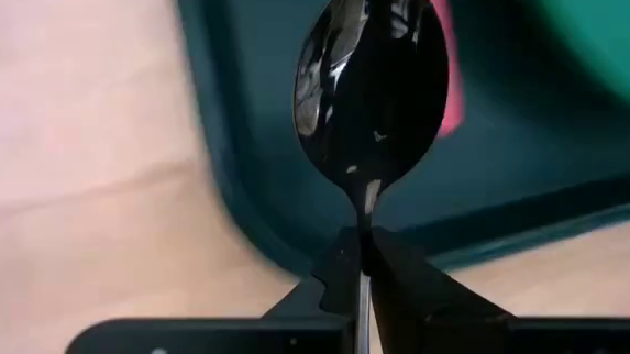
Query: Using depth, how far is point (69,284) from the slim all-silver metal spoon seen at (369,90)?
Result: 14.8 centimetres
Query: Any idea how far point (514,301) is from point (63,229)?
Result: 23.2 centimetres
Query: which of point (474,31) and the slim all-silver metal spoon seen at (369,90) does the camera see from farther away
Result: Point (474,31)
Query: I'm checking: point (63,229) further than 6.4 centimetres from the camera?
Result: Yes
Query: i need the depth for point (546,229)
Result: 17.2 centimetres
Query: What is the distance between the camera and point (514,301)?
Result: 19.9 centimetres
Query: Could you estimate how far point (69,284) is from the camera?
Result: 15.3 centimetres
